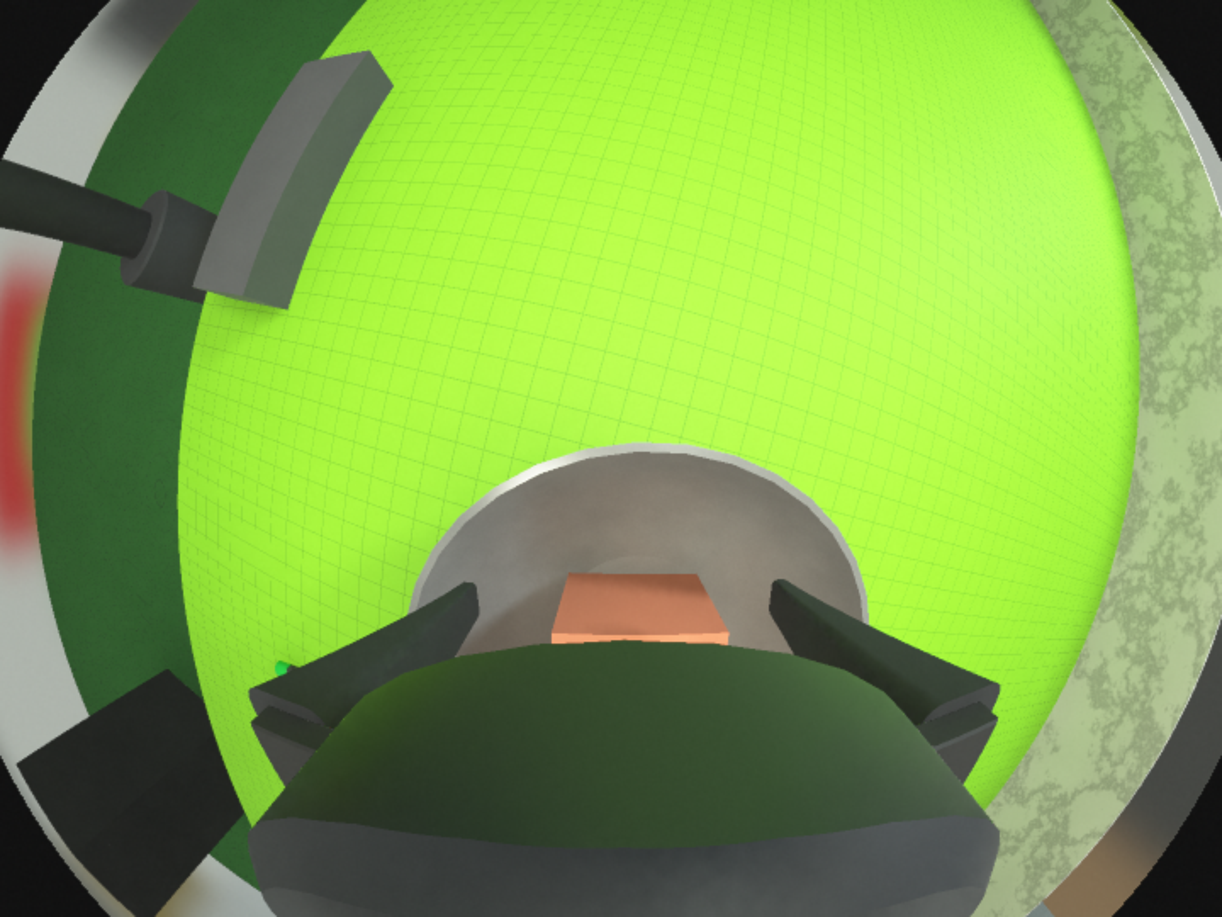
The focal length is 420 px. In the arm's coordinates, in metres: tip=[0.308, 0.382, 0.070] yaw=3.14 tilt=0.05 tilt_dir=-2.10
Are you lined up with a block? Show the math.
Block: at (291, 179)
Where the gripper would land: (619, 532)
Offset right in the picture ≈ -0.171 m
Offset up in the picture ≈ 0.190 m
Picture right, in the arm's axes = (cos(yaw), sin(yaw)) = (cos(3.14), sin(3.14)) = (-1.000, 0.002)
Picture up, in the arm's axes = (-sin(yaw), cos(yaw)) = (-0.002, -1.000)
Move = offset right × picture right + offset up × picture up = -0.171 × (-1.000, 0.002) + 0.190 × (-0.002, -1.000) = (0.171, -0.190) m
Target = tip + move = (0.308, 0.382) + (0.171, -0.190) = (0.479, 0.192) m
Distance to move = √(0.171² + (-0.190)²) = 0.256 m
Lined up (within 0.02 m)? 0.256 ≥ 0.02, so no
